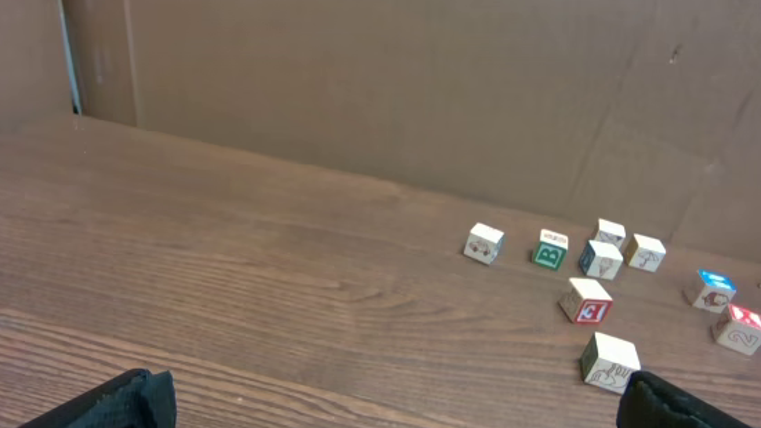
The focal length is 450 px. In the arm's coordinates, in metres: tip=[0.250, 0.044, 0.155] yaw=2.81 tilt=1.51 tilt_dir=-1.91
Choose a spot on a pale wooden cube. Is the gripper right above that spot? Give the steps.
Pale wooden cube: pixel (609, 359)
Where the gripper would land: below the image
Gap right in the image ≈ 0.195 m
Gap up in the image ≈ 0.172 m
Image right, in the arm's axes = (cos(yaw), sin(yaw)) = (cos(2.81), sin(2.81)) = (-0.946, 0.326)
Image up, in the arm's axes = (-sin(yaw), cos(yaw)) = (-0.326, -0.946)
Move = gap right · image right + gap up · image up = 0.195 · (-0.946, 0.326) + 0.172 · (-0.326, -0.946) = (-0.241, -0.099) m
Target = tip + move = (0.250, 0.044) + (-0.241, -0.099) = (0.009, -0.055) m
Distance to move = √((-0.241)² + (-0.099)²) = 0.261 m
Lined up (within 0.02 m)? 0.261 ≥ 0.02, so no
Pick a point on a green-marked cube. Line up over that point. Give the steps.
Green-marked cube: pixel (548, 256)
Where the gripper would land: below the image
Gap right in the image ≈ 0.210 m
Gap up in the image ≈ 0.340 m
Image right, in the arm's axes = (cos(yaw), sin(yaw)) = (cos(2.81), sin(2.81)) = (-0.946, 0.326)
Image up, in the arm's axes = (-sin(yaw), cos(yaw)) = (-0.326, -0.946)
Move = gap right · image right + gap up · image up = 0.210 · (-0.946, 0.326) + 0.340 · (-0.326, -0.946) = (-0.309, -0.253) m
Target = tip + move = (0.250, 0.044) + (-0.309, -0.253) = (-0.059, -0.209) m
Distance to move = √((-0.309)² + (-0.253)²) = 0.399 m
Lined up already (within 0.02 m)? 0.399 ≥ 0.02, so no
